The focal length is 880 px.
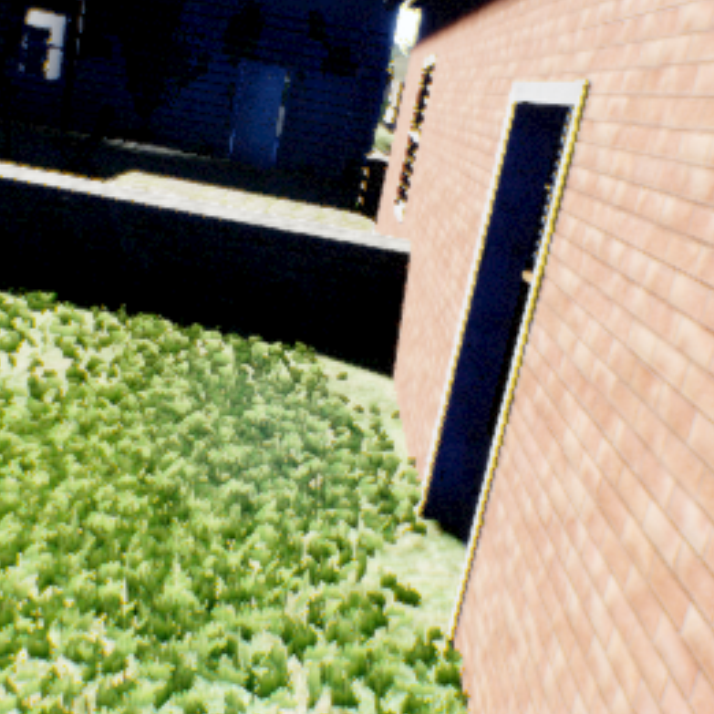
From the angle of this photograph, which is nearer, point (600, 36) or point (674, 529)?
point (674, 529)

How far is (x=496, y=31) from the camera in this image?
4937mm

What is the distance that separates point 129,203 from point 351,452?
3277 mm

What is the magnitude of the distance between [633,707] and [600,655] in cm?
21

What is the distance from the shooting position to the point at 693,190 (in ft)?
6.75

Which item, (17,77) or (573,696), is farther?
(17,77)

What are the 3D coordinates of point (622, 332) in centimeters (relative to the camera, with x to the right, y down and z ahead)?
(68, -8, 236)

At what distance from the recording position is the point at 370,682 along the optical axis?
323cm

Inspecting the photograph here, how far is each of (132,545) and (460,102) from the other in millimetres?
3698

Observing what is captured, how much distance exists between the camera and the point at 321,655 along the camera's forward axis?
130 inches

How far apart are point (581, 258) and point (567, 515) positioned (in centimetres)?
78

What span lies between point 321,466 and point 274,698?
1.85 metres

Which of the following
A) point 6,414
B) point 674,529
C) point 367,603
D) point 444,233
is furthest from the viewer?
point 444,233

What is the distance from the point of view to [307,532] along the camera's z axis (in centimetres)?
416

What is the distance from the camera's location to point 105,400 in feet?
16.1

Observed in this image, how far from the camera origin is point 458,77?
6155mm

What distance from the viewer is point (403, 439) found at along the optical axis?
571 centimetres

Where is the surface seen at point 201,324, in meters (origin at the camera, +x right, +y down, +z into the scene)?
(-1.27, -0.29, 6.94)

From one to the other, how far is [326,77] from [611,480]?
57.8ft

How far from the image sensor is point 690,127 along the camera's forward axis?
2122 millimetres

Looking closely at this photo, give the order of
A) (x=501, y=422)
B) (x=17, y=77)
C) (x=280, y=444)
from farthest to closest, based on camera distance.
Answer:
(x=17, y=77)
(x=280, y=444)
(x=501, y=422)

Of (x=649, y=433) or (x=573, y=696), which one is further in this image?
(x=573, y=696)

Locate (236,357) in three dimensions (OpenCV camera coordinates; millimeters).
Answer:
(-875, -28, 6205)
